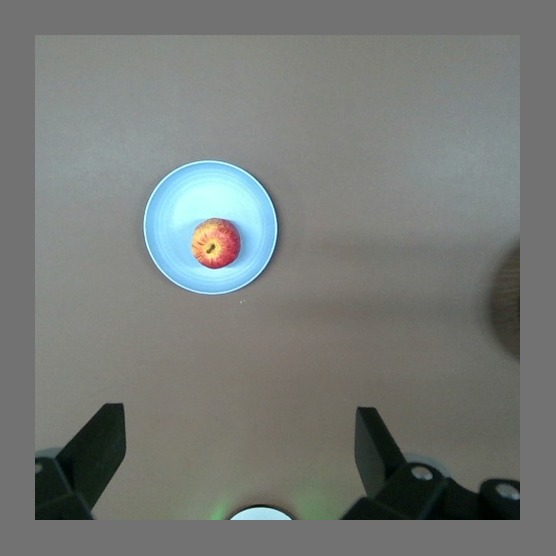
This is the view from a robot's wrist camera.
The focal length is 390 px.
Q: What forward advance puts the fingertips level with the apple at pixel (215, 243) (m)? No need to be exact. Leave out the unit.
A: 0.39
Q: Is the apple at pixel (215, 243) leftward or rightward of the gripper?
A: left
